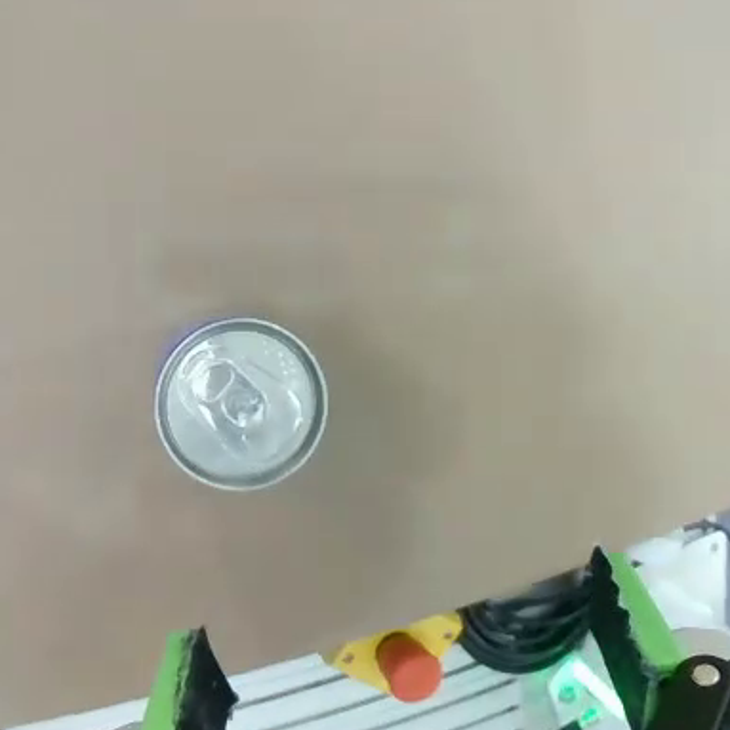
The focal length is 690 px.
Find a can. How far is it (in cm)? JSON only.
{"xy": [241, 395], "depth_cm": 20.0}
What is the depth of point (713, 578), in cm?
62.5
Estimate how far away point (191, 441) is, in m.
0.198
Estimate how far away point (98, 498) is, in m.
0.319
